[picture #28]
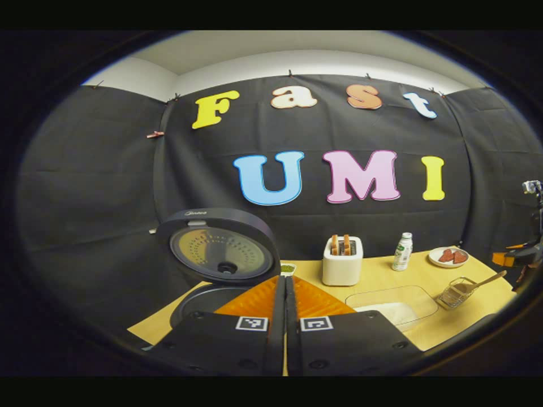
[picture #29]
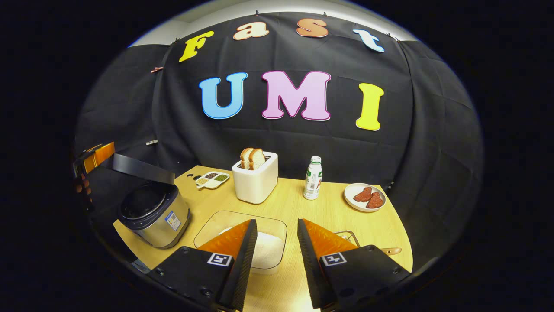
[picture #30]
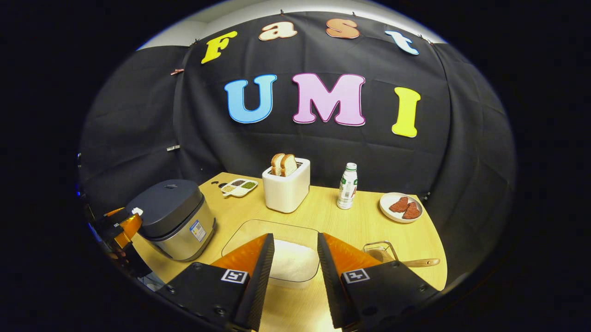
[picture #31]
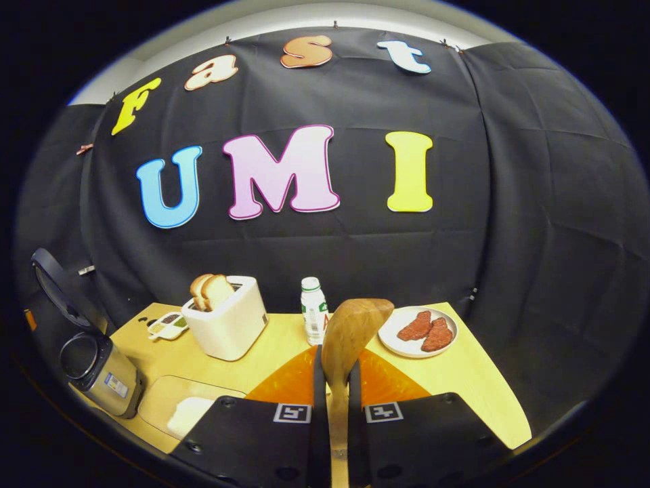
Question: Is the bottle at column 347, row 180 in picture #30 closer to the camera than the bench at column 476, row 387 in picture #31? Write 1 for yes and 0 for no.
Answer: 0

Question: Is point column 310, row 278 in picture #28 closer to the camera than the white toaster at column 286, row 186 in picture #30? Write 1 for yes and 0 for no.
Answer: 0

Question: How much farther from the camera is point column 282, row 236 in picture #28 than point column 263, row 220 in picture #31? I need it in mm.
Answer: 191 millimetres.

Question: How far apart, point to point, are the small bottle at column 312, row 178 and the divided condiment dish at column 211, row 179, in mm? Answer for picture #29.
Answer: 504 millimetres.

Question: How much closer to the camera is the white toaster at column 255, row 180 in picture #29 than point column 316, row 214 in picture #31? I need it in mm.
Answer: 215 millimetres.

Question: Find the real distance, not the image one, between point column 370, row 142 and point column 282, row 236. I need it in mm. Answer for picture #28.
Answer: 686 millimetres.

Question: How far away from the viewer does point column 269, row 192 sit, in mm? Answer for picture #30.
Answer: 524 millimetres.

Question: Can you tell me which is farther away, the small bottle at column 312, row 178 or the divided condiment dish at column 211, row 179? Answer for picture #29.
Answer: The divided condiment dish.

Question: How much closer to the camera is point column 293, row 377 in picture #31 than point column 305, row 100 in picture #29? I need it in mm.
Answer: 594 millimetres.

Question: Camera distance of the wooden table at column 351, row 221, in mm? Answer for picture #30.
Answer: 488 millimetres.

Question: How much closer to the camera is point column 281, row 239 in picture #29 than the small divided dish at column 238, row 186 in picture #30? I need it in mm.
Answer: 344 millimetres.

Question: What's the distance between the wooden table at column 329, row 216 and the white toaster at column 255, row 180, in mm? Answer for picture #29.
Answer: 318 millimetres.

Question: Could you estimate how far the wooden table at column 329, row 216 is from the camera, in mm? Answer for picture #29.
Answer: 458 millimetres.

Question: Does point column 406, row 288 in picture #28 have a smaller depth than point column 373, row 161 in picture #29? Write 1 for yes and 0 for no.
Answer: 1

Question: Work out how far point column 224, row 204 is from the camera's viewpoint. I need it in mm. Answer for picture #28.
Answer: 922 millimetres.

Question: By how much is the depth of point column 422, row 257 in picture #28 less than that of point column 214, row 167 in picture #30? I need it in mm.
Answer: 326 millimetres.

